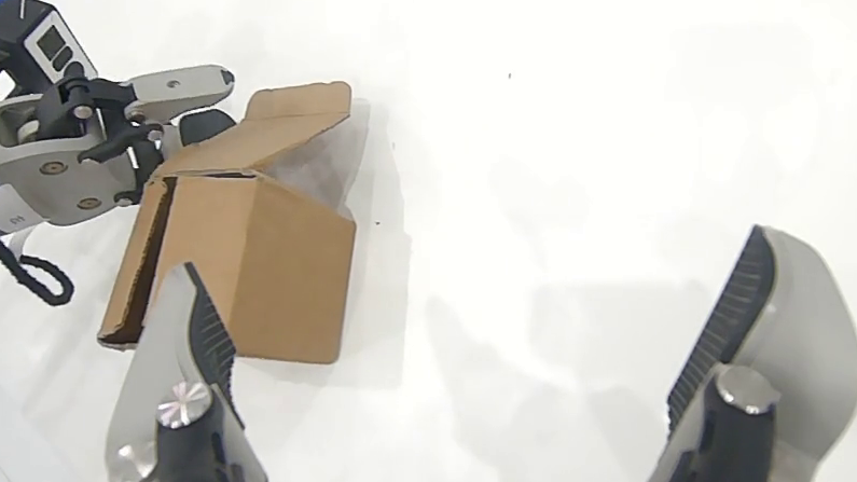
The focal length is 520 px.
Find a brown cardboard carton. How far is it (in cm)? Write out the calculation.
Location: (270, 251)
Edge pixels: (140, 207), (353, 224)
Size in pixels = √((353 − 140)² + (224 − 207)²) = 214 px
True size ≈ 11.0 cm
Depth = focal length × true size / size in pixels = 520 × 11.0 / 214 = 26.7 cm
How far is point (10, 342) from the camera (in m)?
0.385
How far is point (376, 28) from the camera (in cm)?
33.4
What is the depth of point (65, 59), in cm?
30.9
